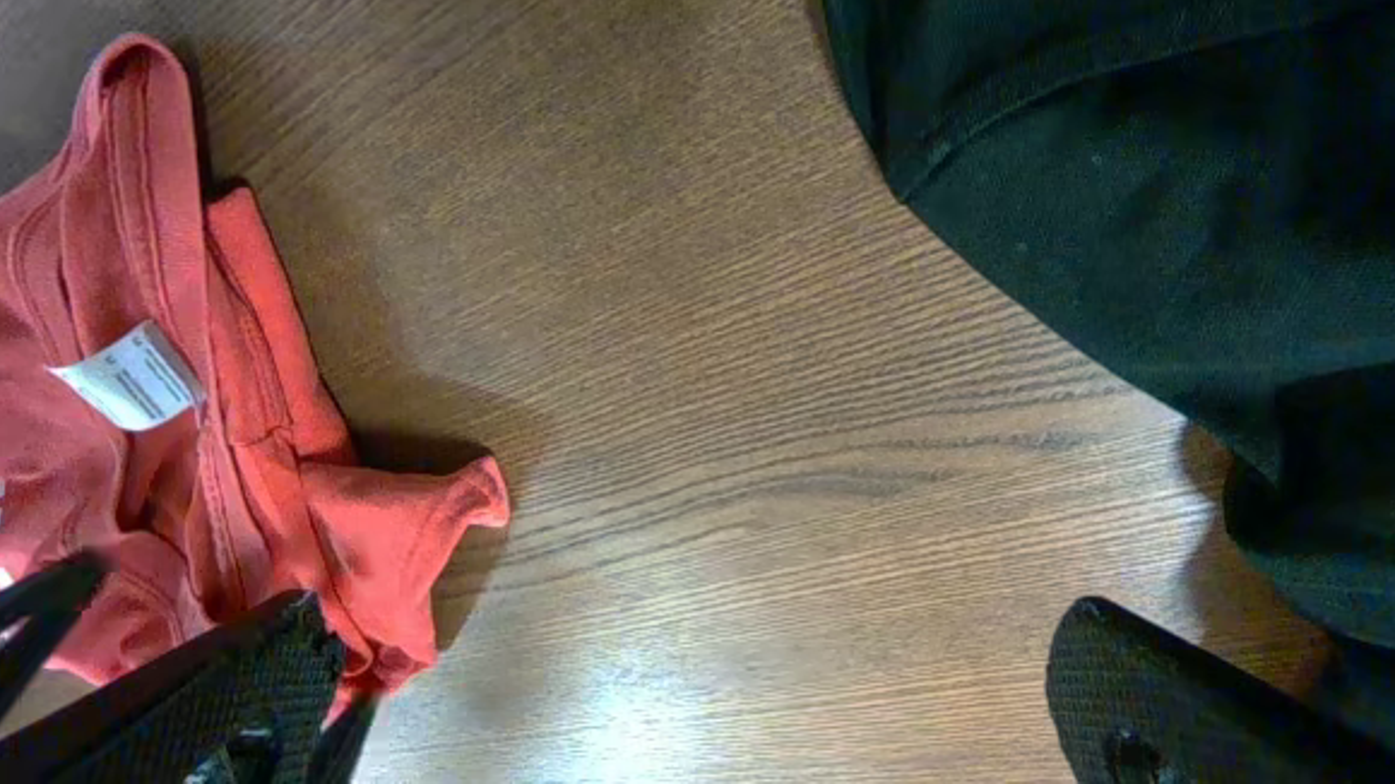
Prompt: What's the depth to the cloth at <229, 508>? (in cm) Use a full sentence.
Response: Seen from the camera, the cloth at <229, 508> lies at a depth of 27cm.

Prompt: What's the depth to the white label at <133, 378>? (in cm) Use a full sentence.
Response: Seen from the camera, the white label at <133, 378> lies at a depth of 25cm.

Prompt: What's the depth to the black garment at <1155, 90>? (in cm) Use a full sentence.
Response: Seen from the camera, the black garment at <1155, 90> lies at a depth of 16cm.

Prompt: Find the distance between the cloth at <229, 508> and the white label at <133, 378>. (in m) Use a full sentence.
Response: The straight-line distance between the cloth at <229, 508> and the white label at <133, 378> is 0.05m.

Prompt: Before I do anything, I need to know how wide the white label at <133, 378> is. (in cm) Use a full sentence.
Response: A grasp on the white label at <133, 378> requires a jaw opening of about 4cm.

